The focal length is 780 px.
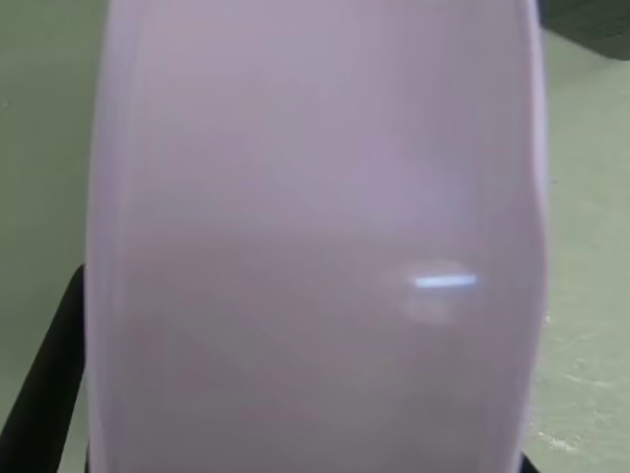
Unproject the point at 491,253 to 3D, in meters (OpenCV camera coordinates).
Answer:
(0.015, 0.002, 0.070)

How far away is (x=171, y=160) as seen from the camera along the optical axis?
67 millimetres

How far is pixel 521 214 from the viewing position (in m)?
0.07

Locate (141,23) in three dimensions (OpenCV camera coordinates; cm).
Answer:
(-1.6, -2.0, 7.3)

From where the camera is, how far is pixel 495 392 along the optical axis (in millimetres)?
70

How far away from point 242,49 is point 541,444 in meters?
0.15

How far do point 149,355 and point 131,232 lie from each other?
1.1 cm

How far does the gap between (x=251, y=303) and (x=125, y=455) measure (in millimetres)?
18

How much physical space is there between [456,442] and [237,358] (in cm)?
2.1

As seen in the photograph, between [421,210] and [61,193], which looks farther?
[61,193]

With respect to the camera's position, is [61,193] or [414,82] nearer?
[414,82]

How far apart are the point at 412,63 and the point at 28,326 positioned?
126 mm

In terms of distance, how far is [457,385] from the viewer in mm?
70

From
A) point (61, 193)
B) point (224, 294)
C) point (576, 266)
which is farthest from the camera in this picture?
point (576, 266)

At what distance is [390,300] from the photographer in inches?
2.69

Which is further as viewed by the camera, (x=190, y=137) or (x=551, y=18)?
(x=551, y=18)

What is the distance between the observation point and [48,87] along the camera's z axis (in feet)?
0.56

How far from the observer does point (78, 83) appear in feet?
0.56

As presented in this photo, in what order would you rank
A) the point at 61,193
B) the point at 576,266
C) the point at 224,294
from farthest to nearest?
the point at 576,266
the point at 61,193
the point at 224,294

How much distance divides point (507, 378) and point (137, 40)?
0.147 ft

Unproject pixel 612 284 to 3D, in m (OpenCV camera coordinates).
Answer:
(0.068, 0.012, 0.197)

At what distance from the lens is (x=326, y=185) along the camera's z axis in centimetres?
6.9

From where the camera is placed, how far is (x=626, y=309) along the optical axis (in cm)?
19.8
